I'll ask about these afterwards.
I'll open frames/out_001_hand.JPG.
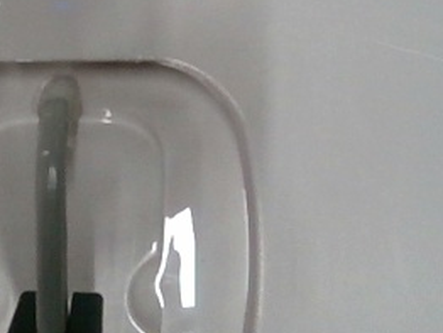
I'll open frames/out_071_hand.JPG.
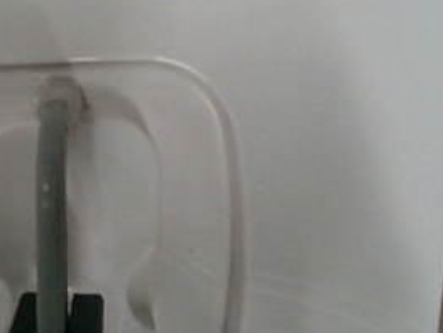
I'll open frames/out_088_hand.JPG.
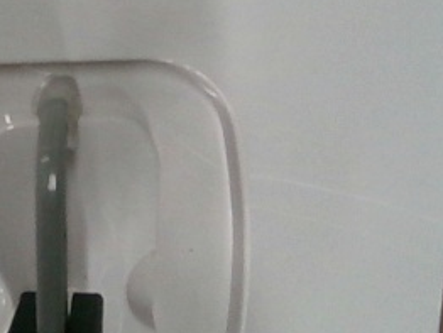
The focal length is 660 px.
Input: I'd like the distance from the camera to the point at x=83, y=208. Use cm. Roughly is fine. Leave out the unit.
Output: 27
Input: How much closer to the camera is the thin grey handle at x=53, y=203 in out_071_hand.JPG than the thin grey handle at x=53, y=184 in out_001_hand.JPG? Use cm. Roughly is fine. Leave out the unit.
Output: 2
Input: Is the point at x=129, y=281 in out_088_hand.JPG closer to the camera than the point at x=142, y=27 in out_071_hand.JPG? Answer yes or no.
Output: No
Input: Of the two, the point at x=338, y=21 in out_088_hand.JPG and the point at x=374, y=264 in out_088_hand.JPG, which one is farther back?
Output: point at x=374, y=264 in out_088_hand.JPG
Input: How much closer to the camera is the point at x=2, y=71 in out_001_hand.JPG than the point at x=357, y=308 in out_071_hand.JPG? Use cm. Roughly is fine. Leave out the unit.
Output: 4
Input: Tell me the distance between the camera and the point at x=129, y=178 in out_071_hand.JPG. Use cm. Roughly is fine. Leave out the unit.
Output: 17
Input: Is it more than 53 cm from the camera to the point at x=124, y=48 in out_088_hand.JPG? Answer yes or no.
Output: No
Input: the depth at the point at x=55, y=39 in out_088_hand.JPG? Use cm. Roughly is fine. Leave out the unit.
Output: 26
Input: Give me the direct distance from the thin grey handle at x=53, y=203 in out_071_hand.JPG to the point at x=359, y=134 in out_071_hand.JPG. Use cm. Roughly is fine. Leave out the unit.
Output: 9
